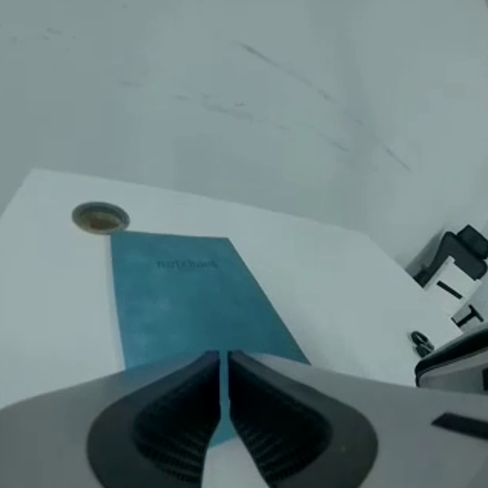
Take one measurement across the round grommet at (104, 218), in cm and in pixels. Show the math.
True span ≈ 6.5 cm
Endpoints: (72, 218), (128, 218)
Span in the image = 128 − 72 = 56 px
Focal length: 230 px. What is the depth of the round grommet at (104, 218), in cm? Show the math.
Distance from the camera = focal length × true span ÷ span in the image = 230 × 6.5 ÷ 56 = 26.7 cm
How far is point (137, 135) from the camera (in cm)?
49.3
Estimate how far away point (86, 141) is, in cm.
45.9
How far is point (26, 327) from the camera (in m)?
0.127
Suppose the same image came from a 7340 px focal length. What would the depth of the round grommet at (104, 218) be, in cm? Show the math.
Distance from the camera = focal length × true span ÷ span in the image = 7340 × 6.5 ÷ 56 = 852.0 cm
